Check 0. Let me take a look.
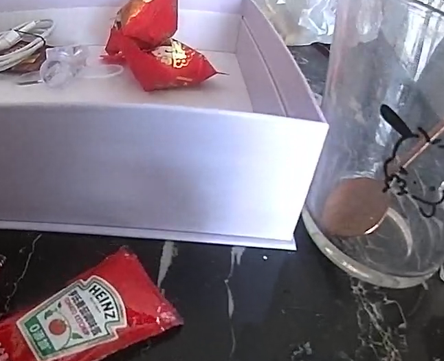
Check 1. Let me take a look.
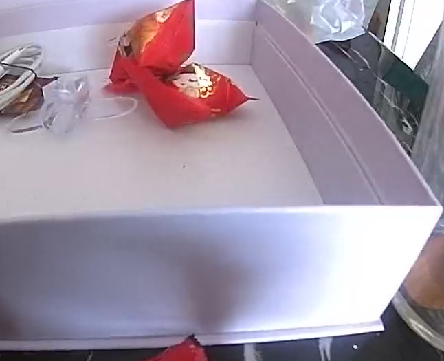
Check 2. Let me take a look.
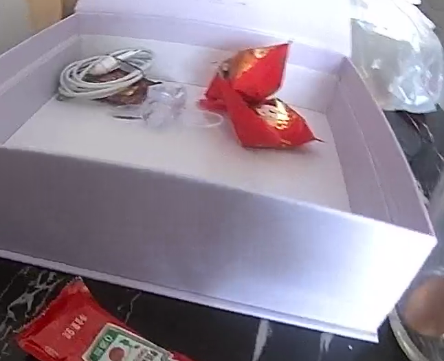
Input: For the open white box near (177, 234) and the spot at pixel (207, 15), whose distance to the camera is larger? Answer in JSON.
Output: {"estimate": "spot at pixel (207, 15)"}
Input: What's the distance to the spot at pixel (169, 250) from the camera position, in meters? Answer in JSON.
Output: {"estimate_m": 0.158}
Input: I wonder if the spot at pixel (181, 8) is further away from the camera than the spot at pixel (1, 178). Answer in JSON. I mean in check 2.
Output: {"estimate": true}
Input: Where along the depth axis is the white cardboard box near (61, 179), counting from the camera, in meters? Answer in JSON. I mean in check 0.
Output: {"estimate_m": 0.151}
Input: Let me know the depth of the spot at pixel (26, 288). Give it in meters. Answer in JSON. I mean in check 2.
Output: {"estimate_m": 0.160}
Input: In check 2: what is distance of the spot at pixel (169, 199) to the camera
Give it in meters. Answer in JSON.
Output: {"estimate_m": 0.144}
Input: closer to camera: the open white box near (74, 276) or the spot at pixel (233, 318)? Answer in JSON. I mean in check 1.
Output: {"estimate": "open white box near (74, 276)"}
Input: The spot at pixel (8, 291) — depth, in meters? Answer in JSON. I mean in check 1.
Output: {"estimate_m": 0.106}
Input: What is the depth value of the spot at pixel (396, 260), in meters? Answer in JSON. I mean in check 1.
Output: {"estimate_m": 0.123}
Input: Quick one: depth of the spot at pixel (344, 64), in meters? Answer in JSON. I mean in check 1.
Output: {"estimate_m": 0.352}
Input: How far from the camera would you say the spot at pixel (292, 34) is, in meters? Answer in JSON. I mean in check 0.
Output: {"estimate_m": 0.394}
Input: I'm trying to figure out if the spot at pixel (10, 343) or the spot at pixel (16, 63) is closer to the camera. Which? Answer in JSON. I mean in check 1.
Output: {"estimate": "spot at pixel (10, 343)"}
